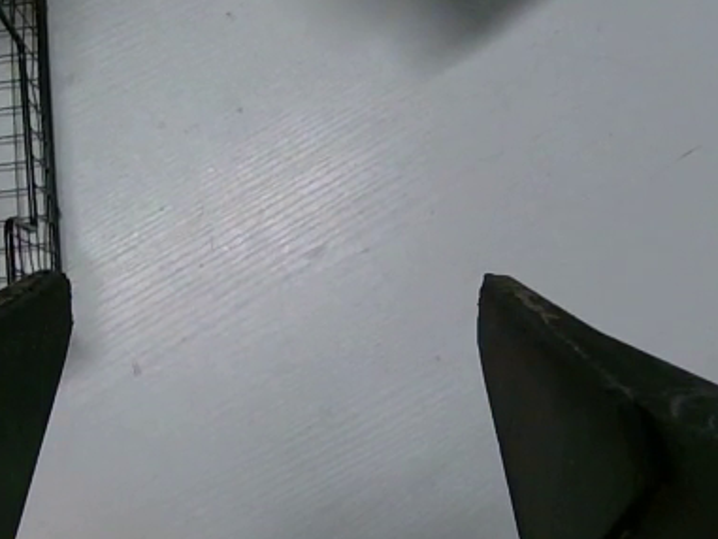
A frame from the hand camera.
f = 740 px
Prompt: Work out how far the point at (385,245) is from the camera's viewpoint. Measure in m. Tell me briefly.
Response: In this image, the depth of the point at (385,245) is roughly 0.371 metres.

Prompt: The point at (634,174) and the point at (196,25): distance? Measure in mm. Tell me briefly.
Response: The Euclidean distance from the point at (634,174) to the point at (196,25) measures 241 millimetres.

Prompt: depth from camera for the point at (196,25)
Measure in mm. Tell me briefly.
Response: From where the picture was taken, the point at (196,25) is about 376 millimetres away.

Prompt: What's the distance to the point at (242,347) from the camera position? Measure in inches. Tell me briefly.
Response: The depth of the point at (242,347) is 14.0 inches.

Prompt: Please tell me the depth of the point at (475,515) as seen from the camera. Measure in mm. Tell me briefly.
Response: From the viewpoint of this photo, the point at (475,515) is 357 millimetres away.

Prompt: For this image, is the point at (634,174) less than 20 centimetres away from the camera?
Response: no

